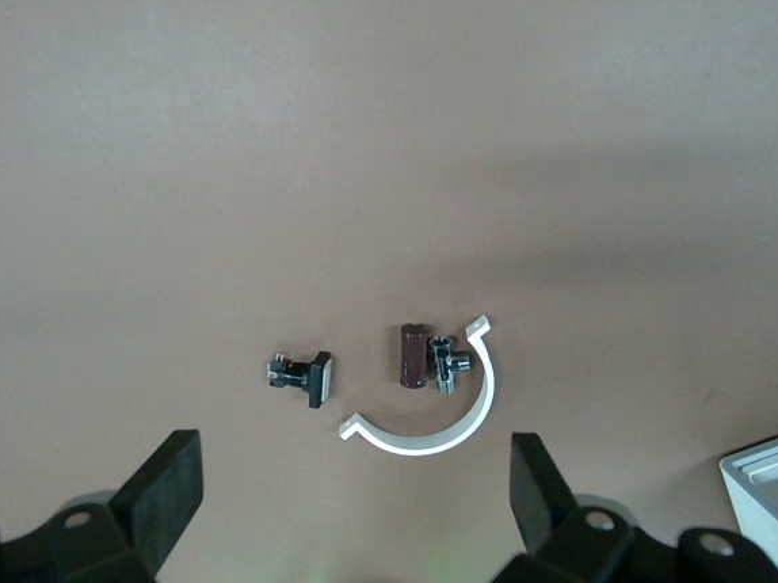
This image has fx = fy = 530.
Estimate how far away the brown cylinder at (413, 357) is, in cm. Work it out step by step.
Physical size ≈ 6.5 cm
Edges: (413, 388), (415, 324)
Apparent size = sqrt((415 - 413)^2 + (388 - 324)^2) = 64 px
Depth = focal length * physical size / apparent size = 530 * 6.5 / 64 = 53.8 cm
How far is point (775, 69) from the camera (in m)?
0.486
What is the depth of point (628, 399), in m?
0.574
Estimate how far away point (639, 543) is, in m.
0.102
